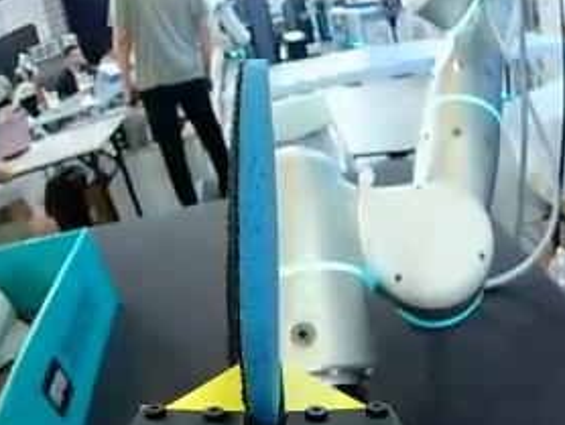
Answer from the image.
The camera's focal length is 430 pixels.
Operator: What depth would a depth sensor at the camera report for the spot at pixel 43,342? Answer in feet.
Robot: 1.4 ft.
Operator: What is the distance between the spot at pixel 362,59 and the spot at pixel 39,62, measured point to point? Answer in feet.
Robot: 14.7 ft.
Operator: Give me the range from the camera to the spot at pixel 446,29. Answer in feet.
Robot: 1.7 ft.
Operator: Range to the spot at pixel 167,35? Answer in feet.
Robot: 6.4 ft.
Operator: The spot at pixel 35,186 — depth? Answer in feet.
Robot: 6.9 ft.
Operator: Depth estimate for the spot at pixel 39,62, please. Answer in feet.
Robot: 15.2 ft.
